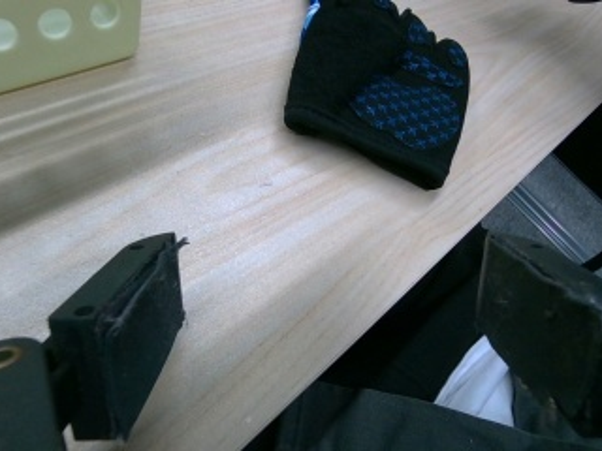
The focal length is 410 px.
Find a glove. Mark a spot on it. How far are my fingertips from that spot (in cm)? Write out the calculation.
Where the fingertips would meet: at (334, 252), depth ≈ 11.4 cm
Glove: at (377, 89), depth ≈ 17.3 cm
Forward = object depth − fingertip depth = 17.3 − 11.4 = 5.9 cm
Right of the fingertips ≈ 2.3 cm
Down from the fingertips ≈ -6.6 cm
Distance = √(forward² + right² + down²) = √(5.9² + 2.3² + (-6.6)²) = 9.1 cm
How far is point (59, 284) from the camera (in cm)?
10.4
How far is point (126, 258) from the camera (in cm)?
7.9
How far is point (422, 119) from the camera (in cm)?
17.1
